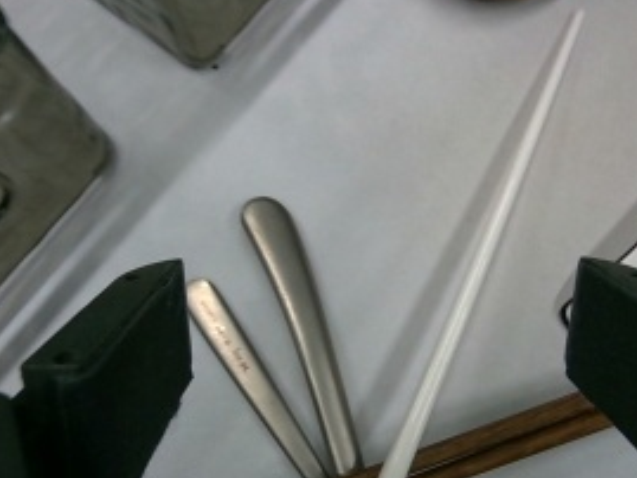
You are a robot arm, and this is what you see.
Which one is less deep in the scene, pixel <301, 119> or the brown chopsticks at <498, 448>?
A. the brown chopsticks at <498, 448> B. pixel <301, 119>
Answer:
A
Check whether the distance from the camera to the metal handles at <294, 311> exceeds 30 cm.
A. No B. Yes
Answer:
A
